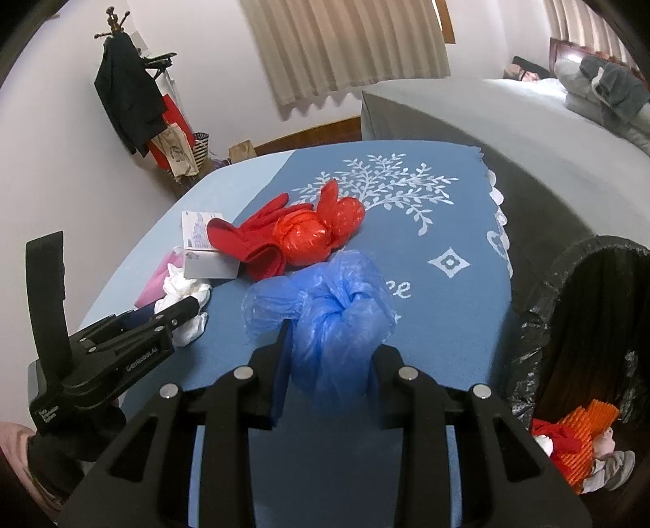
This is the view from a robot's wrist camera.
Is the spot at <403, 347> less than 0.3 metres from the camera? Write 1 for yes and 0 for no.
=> 1
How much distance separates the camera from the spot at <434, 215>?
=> 0.223 metres
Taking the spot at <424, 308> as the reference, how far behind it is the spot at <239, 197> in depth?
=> 0.212 metres
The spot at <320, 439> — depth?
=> 0.119 metres
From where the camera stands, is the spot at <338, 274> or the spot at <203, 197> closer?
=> the spot at <338, 274>
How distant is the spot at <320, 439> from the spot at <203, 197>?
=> 0.462 metres
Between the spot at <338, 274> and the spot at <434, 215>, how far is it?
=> 0.148 metres
